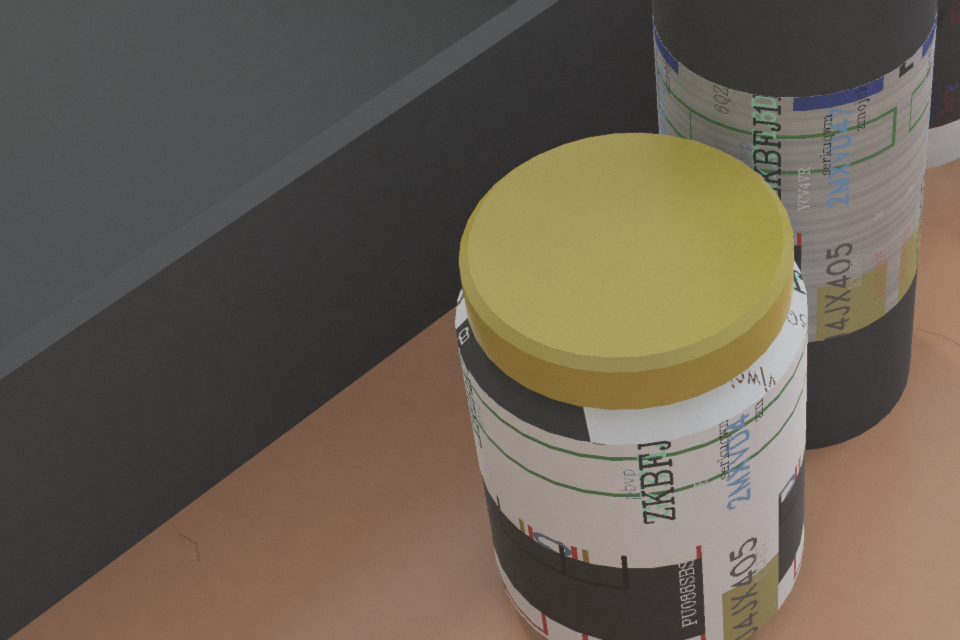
the jar at (637, 389) camera distance:
0.373 metres
range to the point at (553, 16):
0.495 metres
the point at (546, 467) depth from viewpoint:
0.394 metres
depth at the point at (561, 426):
0.384 metres
viewer distance to the point at (154, 455):
0.474 metres
depth to the point at (630, 154):
0.407 metres
